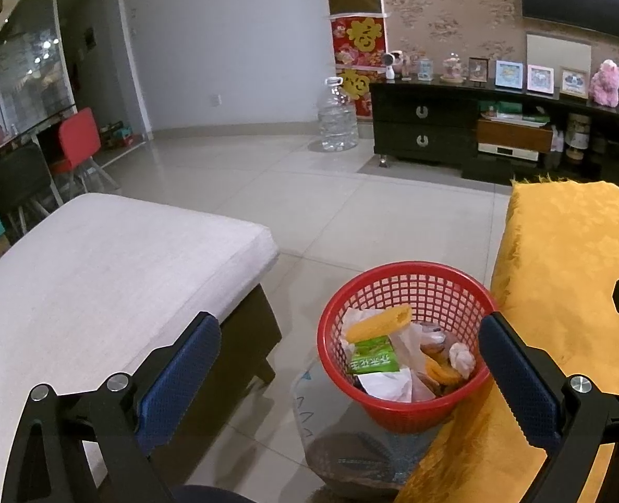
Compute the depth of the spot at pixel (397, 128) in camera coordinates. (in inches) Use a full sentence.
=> The spot at pixel (397, 128) has a depth from the camera of 51.4 in.
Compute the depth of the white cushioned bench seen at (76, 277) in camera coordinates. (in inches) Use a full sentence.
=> The white cushioned bench seen at (76, 277) has a depth from the camera of 17.2 in.
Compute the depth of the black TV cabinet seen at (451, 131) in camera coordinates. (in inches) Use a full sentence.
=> The black TV cabinet seen at (451, 131) has a depth from the camera of 47.2 in.
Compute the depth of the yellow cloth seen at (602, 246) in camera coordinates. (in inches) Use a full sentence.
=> The yellow cloth seen at (602, 246) has a depth from the camera of 13.5 in.
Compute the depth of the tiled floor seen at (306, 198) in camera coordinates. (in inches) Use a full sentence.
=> The tiled floor seen at (306, 198) has a depth from the camera of 54.1 in.
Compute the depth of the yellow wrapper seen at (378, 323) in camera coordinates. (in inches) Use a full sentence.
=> The yellow wrapper seen at (378, 323) has a depth from the camera of 13.5 in.
